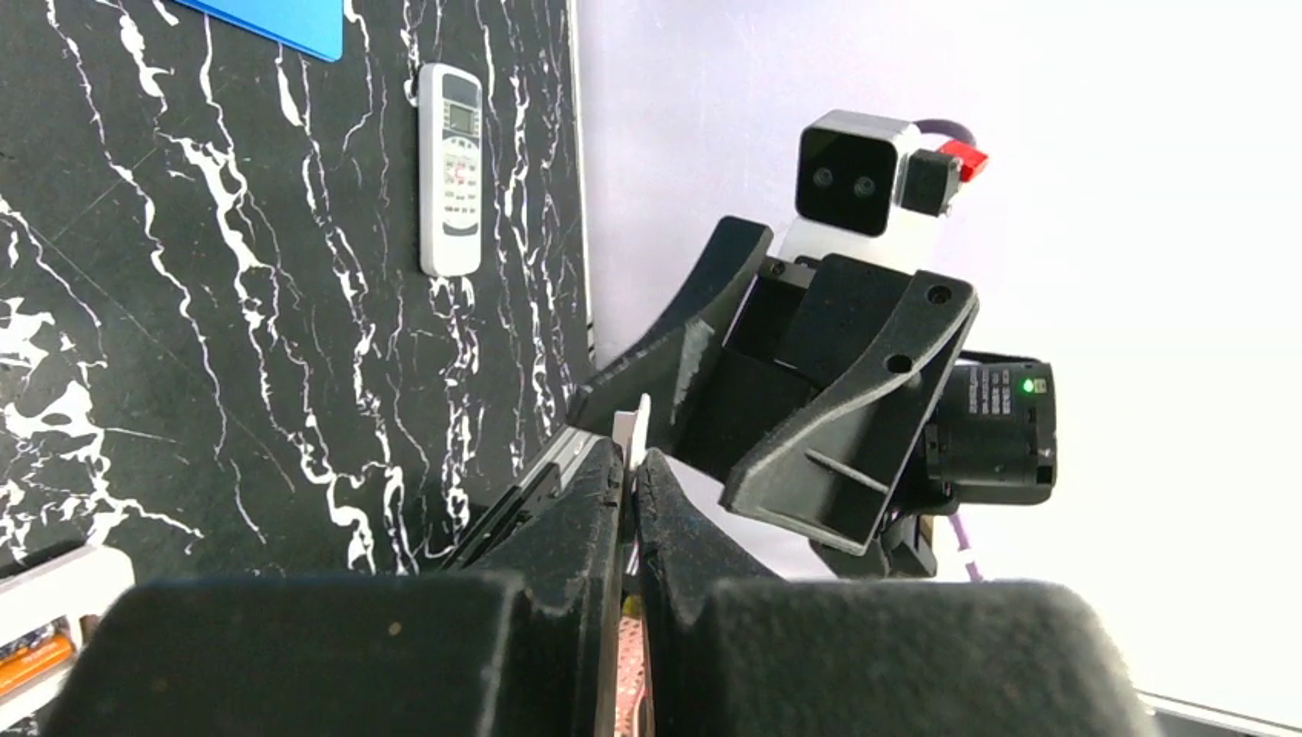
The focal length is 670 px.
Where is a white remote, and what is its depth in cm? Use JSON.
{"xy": [449, 85], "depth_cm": 42.2}
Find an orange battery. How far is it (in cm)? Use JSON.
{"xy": [34, 660], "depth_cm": 23.3}
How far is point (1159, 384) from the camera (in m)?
0.63
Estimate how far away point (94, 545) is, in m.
0.26
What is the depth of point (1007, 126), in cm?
58.0
